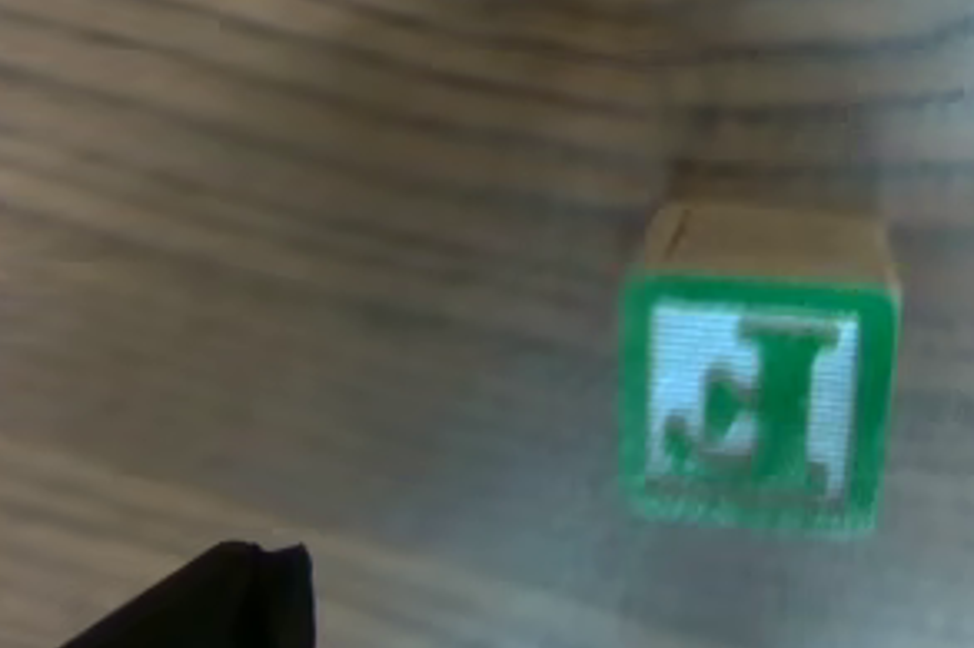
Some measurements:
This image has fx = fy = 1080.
estimated width of the lettered cube at (759, 294) (centimetres) = 3.2
